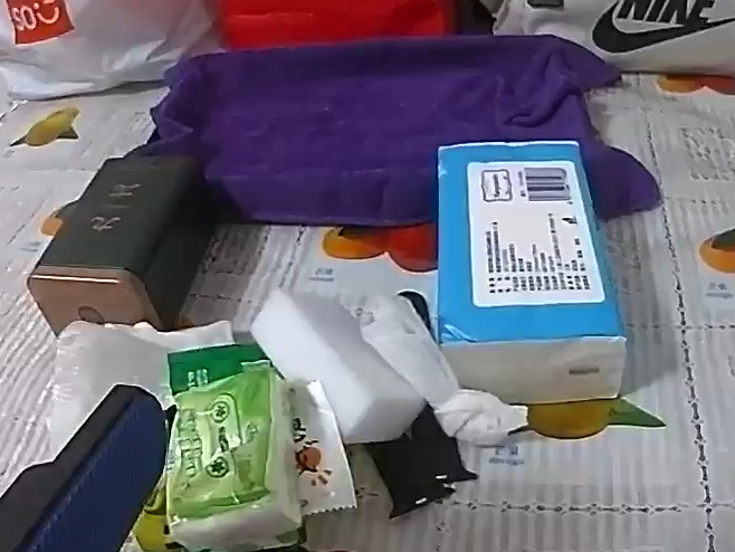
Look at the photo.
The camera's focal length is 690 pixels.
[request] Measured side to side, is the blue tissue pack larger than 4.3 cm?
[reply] Yes.
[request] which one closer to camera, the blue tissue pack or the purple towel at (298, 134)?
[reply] The blue tissue pack.
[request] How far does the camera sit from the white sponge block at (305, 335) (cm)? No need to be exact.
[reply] 31 cm.
